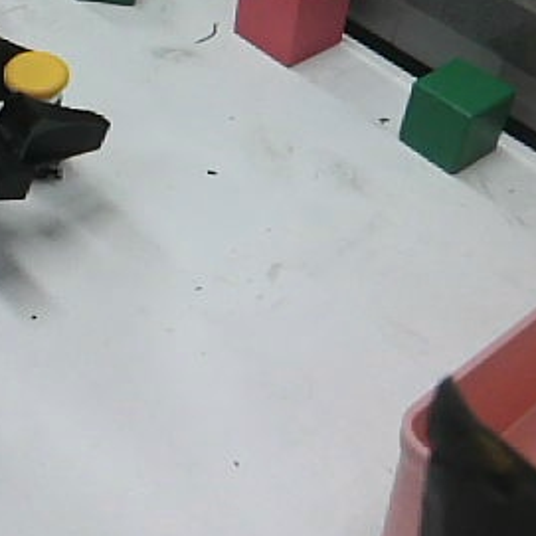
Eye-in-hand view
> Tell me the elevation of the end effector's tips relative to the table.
31.1 centimetres.
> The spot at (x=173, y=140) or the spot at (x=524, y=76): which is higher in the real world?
The spot at (x=524, y=76).
